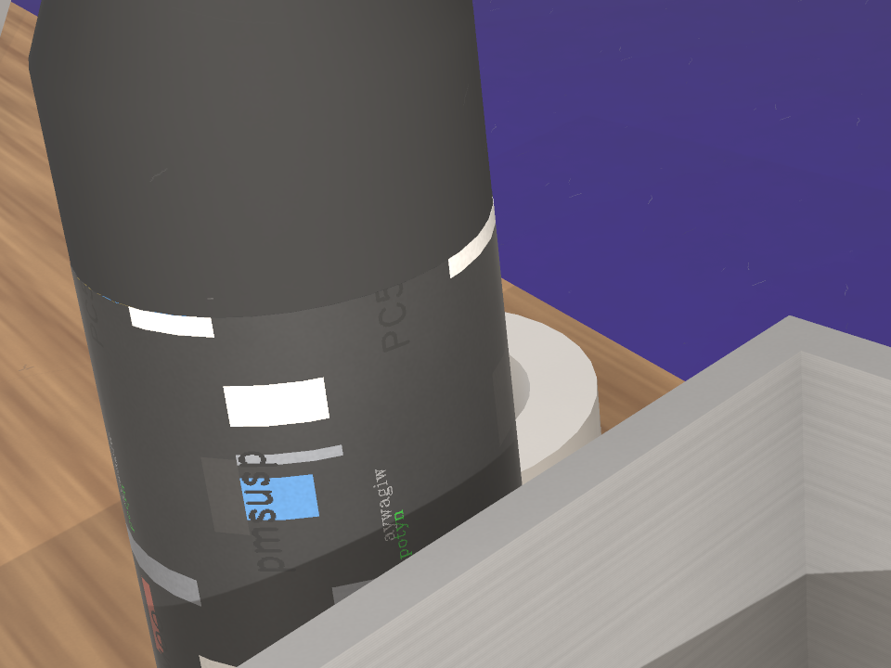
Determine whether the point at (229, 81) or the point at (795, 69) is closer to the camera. the point at (229, 81)
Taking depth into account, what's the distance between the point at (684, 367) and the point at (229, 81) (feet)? ~5.1 ft
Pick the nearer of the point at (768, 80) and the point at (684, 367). the point at (684, 367)
